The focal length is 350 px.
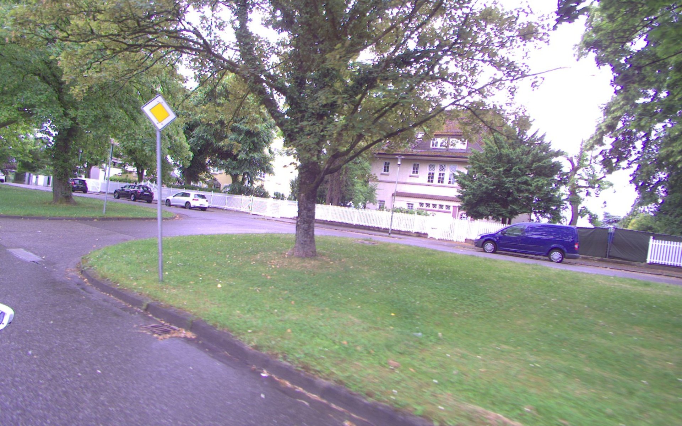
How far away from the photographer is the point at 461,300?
6.57 m

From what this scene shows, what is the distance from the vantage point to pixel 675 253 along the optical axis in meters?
18.5

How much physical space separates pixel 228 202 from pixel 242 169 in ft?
11.2

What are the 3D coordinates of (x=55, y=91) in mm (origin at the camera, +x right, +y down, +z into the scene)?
(-12583, -5551, 15385)

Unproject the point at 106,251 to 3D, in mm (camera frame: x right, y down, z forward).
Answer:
(-5174, 602, 7677)

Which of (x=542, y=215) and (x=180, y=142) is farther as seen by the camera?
(x=542, y=215)

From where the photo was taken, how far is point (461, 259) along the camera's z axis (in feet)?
38.3

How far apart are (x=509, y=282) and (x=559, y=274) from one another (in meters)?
2.70

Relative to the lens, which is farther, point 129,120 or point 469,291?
point 129,120

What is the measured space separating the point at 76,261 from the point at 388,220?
2101 centimetres

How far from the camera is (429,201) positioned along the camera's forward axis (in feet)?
104

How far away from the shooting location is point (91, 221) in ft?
46.9

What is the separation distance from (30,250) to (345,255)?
7551 millimetres

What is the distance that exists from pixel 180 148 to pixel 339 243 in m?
11.4

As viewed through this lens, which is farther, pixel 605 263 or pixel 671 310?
pixel 605 263

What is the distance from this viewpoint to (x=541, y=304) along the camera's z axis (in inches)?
268

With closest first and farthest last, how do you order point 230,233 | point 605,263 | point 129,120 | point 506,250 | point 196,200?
1. point 230,233
2. point 129,120
3. point 506,250
4. point 605,263
5. point 196,200

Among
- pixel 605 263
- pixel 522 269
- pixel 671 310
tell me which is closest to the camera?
pixel 671 310

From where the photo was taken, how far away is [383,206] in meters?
29.7

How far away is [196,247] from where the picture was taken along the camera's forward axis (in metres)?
9.55

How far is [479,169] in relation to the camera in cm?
2328

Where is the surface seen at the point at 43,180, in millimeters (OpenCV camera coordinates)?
(-43226, -5850, 50676)

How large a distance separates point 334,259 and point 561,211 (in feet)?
62.9
